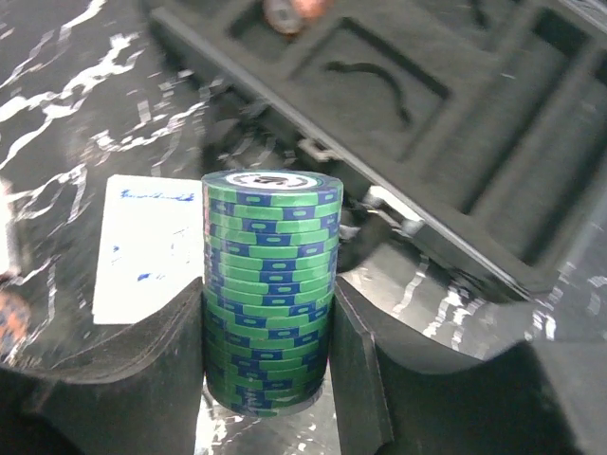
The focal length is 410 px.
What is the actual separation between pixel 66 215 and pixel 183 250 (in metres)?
0.09

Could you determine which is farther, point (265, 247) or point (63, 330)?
point (63, 330)

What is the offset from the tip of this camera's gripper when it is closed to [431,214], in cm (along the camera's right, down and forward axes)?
(9.5, -2.7, 10.6)

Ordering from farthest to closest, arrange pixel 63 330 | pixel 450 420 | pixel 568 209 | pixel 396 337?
1. pixel 568 209
2. pixel 63 330
3. pixel 396 337
4. pixel 450 420

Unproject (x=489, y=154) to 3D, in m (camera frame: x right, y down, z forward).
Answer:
(0.128, -0.050, 0.293)

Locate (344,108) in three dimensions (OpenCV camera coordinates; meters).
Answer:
(0.028, -0.082, 0.286)

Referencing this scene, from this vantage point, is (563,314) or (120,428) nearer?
(120,428)

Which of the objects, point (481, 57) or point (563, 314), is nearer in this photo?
point (481, 57)

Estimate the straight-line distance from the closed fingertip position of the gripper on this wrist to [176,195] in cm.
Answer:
14.4

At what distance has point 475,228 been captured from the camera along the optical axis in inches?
10.12

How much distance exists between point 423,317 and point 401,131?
5.11 inches

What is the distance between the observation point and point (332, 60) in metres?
0.28

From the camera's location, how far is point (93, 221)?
27.5 centimetres

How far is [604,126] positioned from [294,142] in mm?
232

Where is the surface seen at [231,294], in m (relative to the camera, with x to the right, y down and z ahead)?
(-0.019, 0.018, 0.109)

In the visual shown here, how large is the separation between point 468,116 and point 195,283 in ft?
0.80

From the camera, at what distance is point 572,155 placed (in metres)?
0.31

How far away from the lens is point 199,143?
11.78 inches

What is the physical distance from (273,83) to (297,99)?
0.058 ft

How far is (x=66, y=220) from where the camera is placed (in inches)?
10.71

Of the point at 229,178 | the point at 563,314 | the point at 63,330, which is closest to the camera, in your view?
the point at 229,178

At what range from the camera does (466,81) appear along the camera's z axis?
0.28 metres

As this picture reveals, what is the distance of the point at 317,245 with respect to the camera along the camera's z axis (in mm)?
109

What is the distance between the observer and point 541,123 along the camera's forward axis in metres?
0.28

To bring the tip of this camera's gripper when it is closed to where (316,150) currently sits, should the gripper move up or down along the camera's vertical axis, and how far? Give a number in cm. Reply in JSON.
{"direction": "up", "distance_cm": 6.7}

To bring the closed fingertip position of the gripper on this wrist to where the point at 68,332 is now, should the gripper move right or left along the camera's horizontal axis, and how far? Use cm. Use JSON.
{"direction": "left", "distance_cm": 13.5}

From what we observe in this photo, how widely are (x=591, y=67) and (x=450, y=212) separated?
0.525ft
